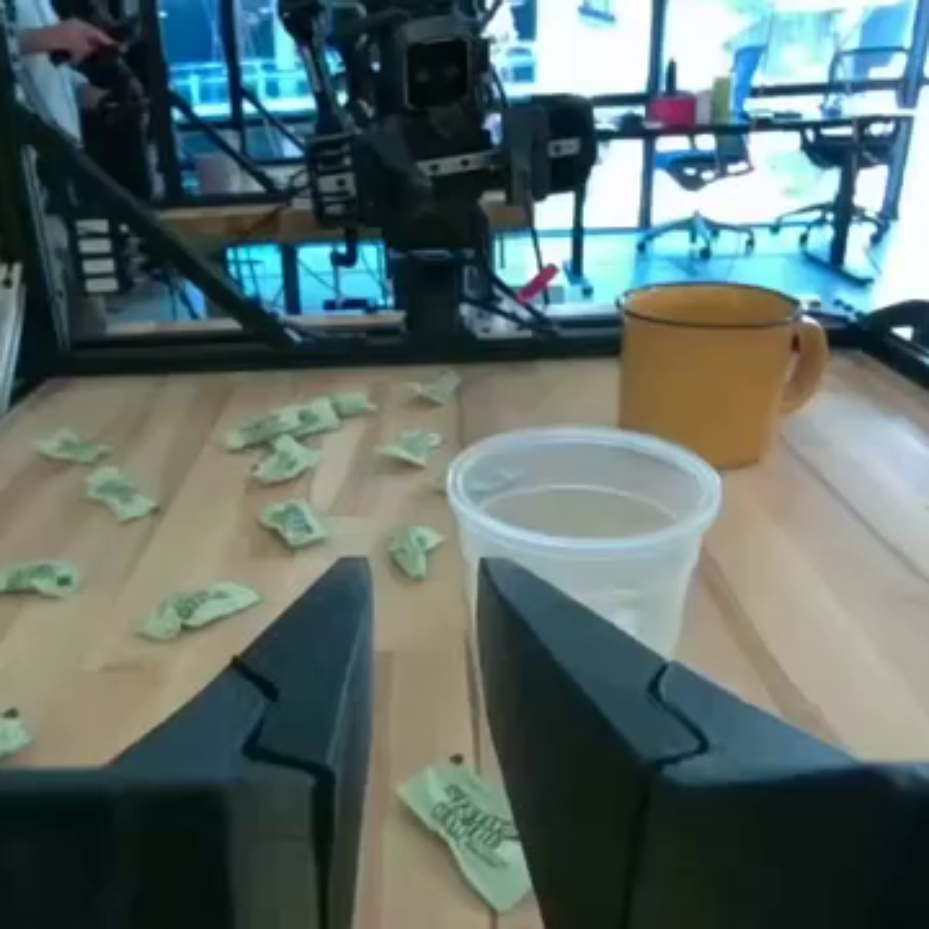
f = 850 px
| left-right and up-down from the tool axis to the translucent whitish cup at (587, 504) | 9.2 cm to the right, 9.9 cm down |
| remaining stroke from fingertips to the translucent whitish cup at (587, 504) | 25.6 cm |
